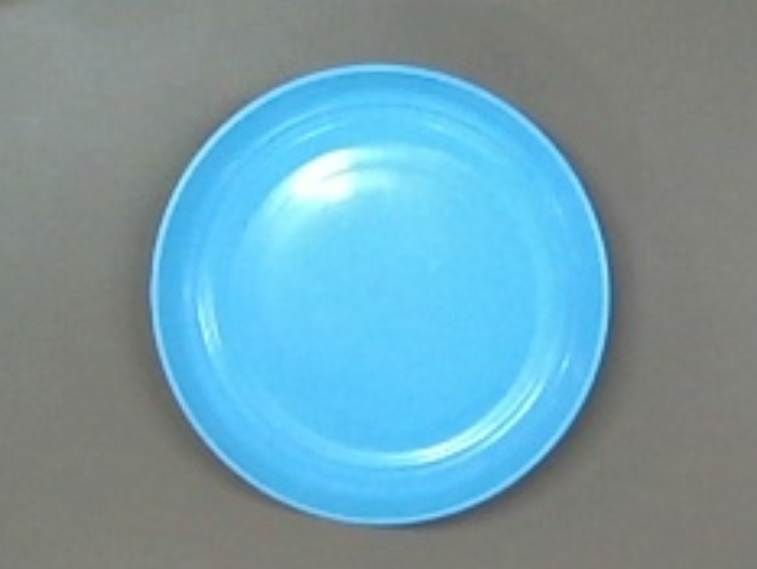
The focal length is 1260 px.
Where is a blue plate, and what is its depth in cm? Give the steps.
Pixel: (381, 274)
Opposite edges: (154, 294), (609, 294)
Apparent size = 609 - 154 = 455 px
Physical size ≈ 19.9 cm
Depth = focal length · physical size / apparent size = 1260 · 19.9 / 455 = 55.1 cm
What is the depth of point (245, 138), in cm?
54.5
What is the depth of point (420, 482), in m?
0.566
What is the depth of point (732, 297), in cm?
56.7
